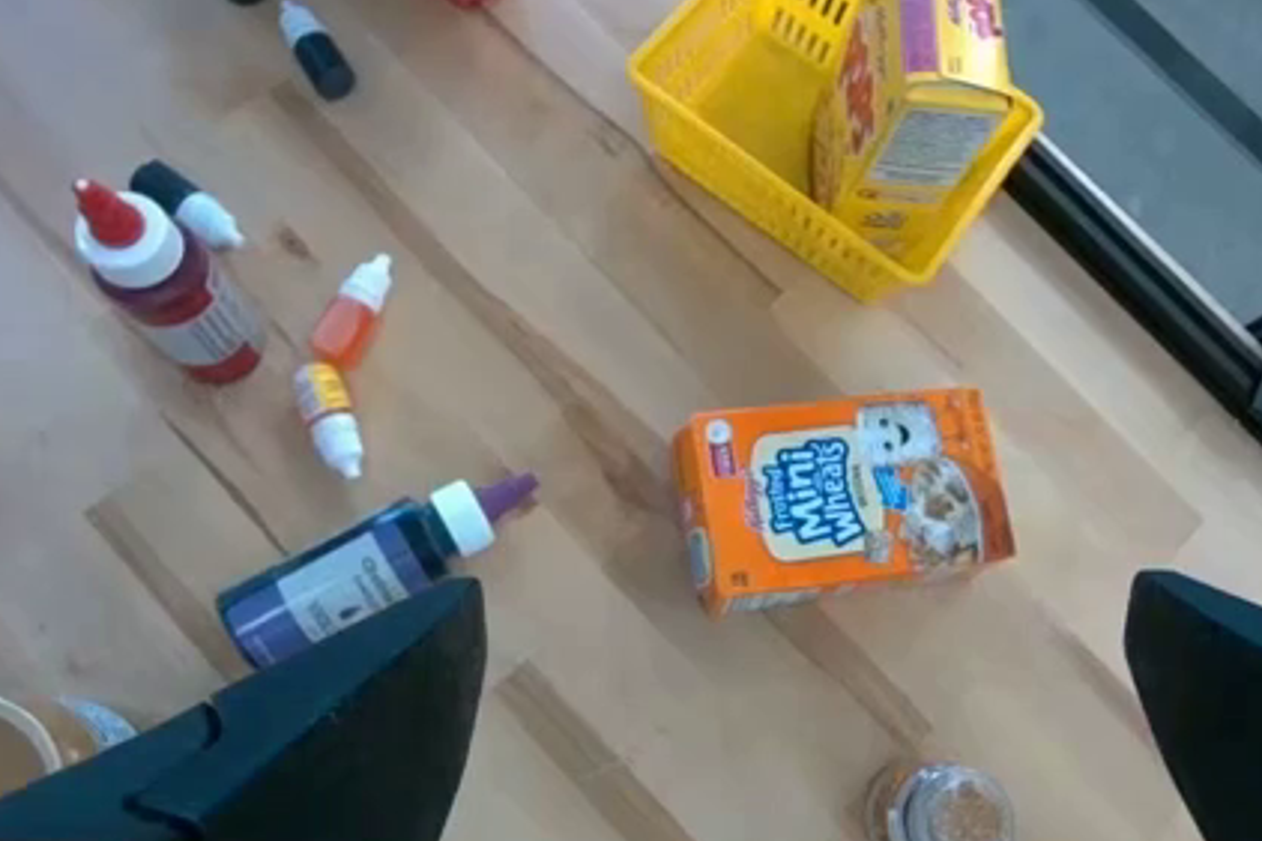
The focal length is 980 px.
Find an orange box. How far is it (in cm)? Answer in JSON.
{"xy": [841, 492], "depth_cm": 37.6}
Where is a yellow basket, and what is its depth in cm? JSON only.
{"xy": [734, 67], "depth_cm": 46.6}
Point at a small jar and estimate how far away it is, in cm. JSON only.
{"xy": [940, 815], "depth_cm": 33.4}
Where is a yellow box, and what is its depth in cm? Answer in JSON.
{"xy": [913, 112], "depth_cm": 34.6}
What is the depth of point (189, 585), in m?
0.37
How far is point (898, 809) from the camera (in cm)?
35.8
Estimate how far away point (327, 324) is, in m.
0.39
